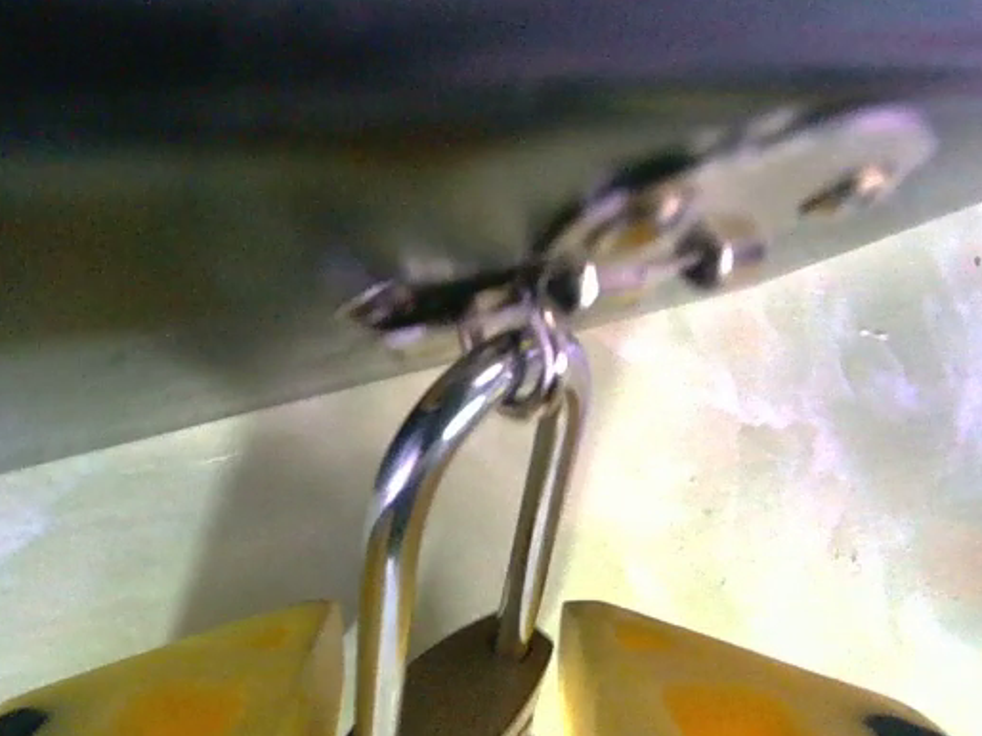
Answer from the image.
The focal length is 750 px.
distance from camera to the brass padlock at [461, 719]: 3 inches
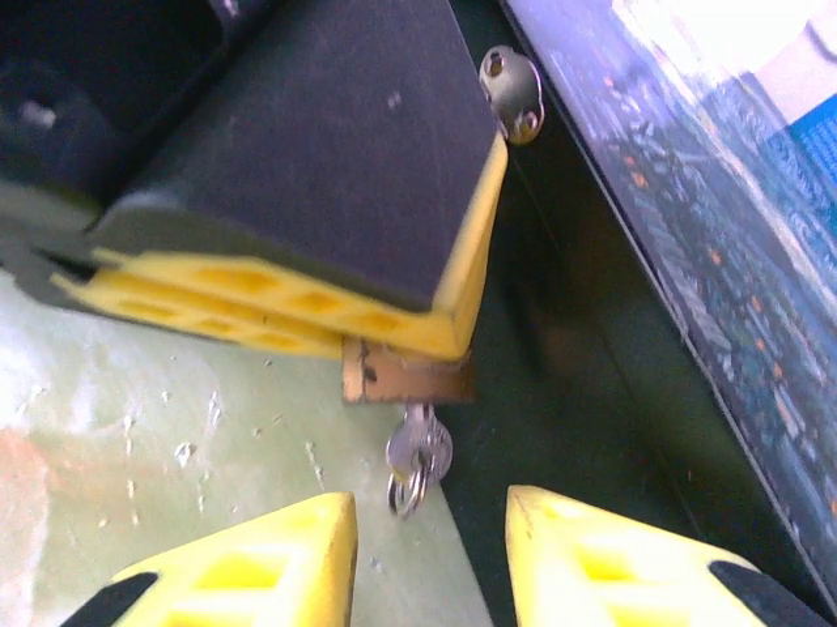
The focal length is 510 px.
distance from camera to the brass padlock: 4 inches
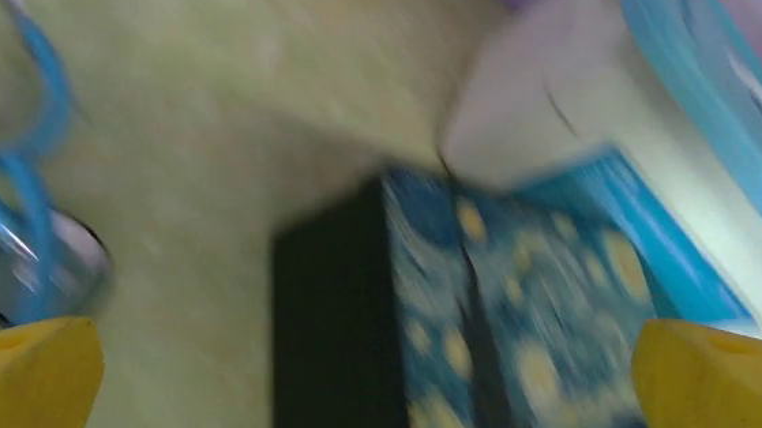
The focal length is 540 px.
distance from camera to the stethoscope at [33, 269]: 7 inches
